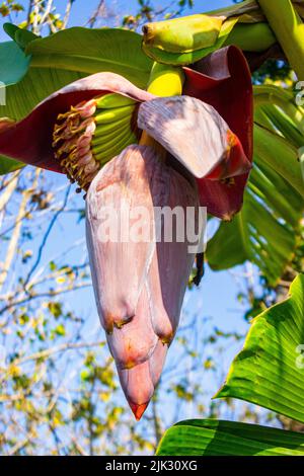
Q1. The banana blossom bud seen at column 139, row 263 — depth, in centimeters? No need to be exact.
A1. 94 centimeters.

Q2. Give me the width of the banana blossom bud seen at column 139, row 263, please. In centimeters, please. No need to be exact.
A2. 10 centimeters.

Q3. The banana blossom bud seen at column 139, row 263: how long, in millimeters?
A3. 260 millimeters.

